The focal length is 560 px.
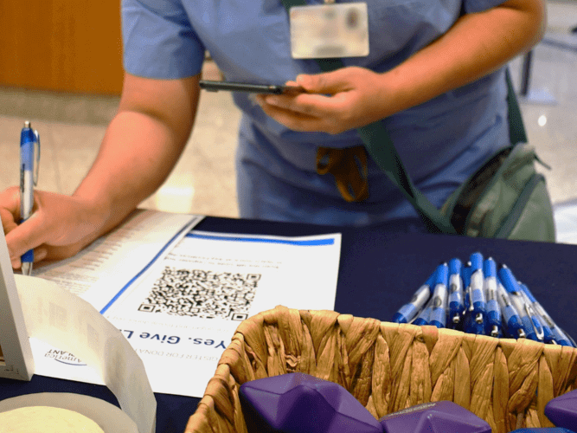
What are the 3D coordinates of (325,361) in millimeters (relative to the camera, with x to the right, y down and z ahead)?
(27, 105, 409)

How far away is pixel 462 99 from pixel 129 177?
1.67 feet

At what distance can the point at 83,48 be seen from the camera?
2.76 m

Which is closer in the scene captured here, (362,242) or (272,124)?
(362,242)

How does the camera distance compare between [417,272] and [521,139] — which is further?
[521,139]

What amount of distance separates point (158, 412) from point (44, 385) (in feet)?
0.33

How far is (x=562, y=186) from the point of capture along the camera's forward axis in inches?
92.4

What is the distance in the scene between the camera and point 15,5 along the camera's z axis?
2.75 m

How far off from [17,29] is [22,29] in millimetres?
28

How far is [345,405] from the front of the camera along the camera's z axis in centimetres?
32

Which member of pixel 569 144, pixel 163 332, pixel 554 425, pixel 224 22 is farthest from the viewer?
pixel 569 144

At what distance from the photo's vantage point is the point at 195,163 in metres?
2.53

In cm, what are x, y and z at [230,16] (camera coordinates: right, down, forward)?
(-8, -27, 76)

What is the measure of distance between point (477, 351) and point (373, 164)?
55 centimetres

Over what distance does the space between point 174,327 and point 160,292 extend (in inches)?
2.7

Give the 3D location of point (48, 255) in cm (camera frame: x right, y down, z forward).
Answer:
(-28, 5, 65)

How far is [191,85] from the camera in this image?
86 cm

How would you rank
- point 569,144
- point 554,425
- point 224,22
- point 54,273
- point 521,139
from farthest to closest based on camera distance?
point 569,144
point 521,139
point 224,22
point 54,273
point 554,425

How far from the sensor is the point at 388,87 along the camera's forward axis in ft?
2.32

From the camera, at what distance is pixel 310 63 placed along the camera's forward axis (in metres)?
0.80

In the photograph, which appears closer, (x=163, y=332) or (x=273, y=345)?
(x=273, y=345)

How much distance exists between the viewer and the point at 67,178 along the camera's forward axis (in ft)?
7.77

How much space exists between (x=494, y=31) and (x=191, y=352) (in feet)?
1.90
